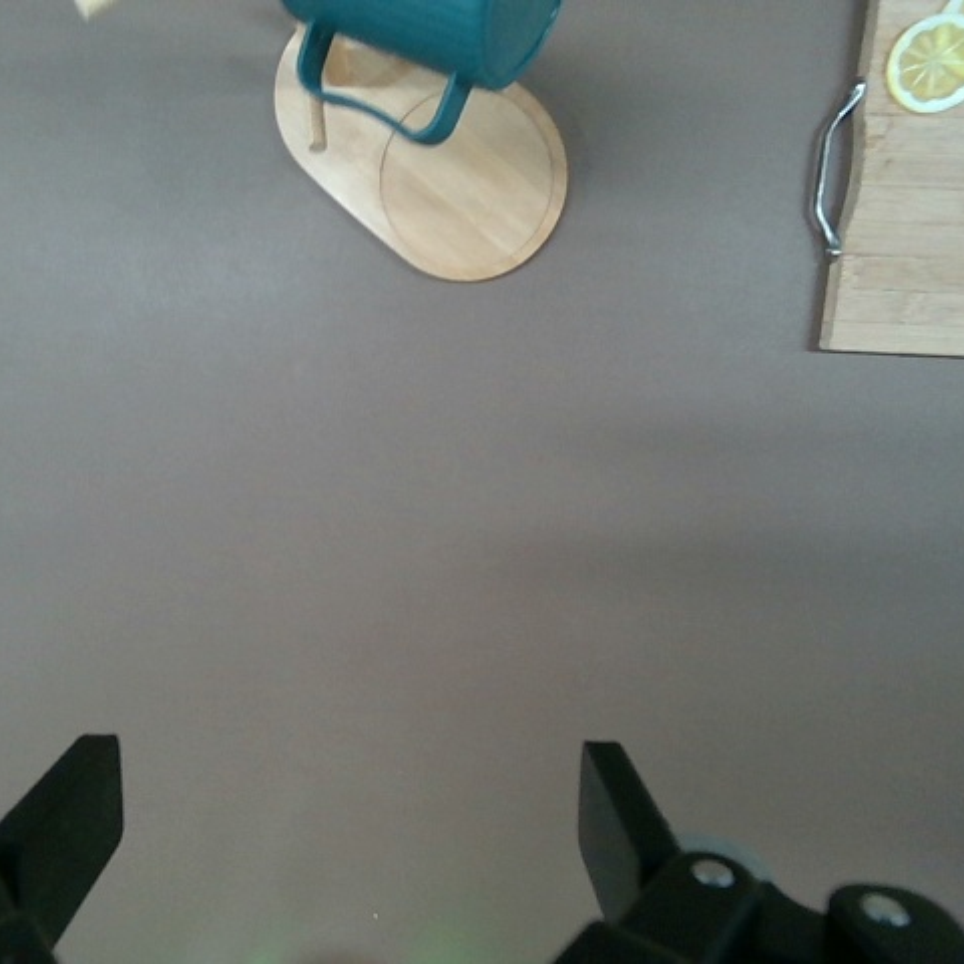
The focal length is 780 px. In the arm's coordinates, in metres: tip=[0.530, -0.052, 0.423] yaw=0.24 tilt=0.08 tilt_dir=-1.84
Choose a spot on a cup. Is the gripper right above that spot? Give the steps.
Cup: pixel (424, 31)
Spot straight below the gripper: (411, 482)
Gap right in the picture ≈ 0.015 m
Gap up in the picture ≈ 0.210 m
Picture right, in the arm's axes = (cos(yaw), sin(yaw)) = (cos(0.24), sin(0.24)) = (0.971, 0.238)
Picture up, in the arm's axes = (-sin(yaw), cos(yaw)) = (-0.238, 0.971)
Move = gap right × picture right + gap up × picture up = 0.015 × (0.971, 0.238) + 0.210 × (-0.238, 0.971) = (-0.035, 0.207) m
Target = tip + move = (0.530, -0.052) + (-0.035, 0.207) = (0.495, 0.155) m
Distance to move = √((-0.035)² + 0.207²) = 0.210 m
Lined up (within 0.02 m)? 0.210 ≥ 0.02, so no
